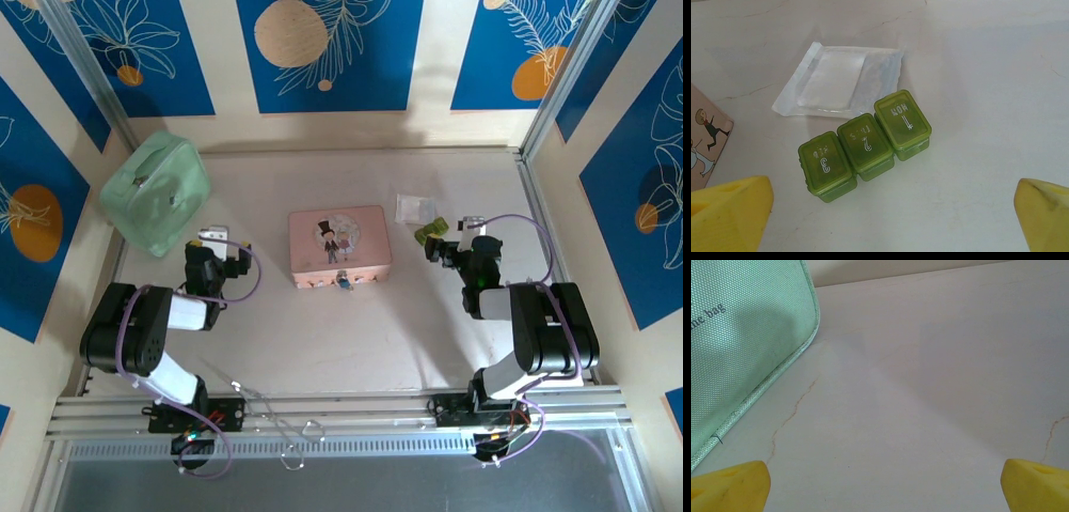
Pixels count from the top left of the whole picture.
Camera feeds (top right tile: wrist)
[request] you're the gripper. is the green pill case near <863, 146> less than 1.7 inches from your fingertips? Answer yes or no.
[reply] no
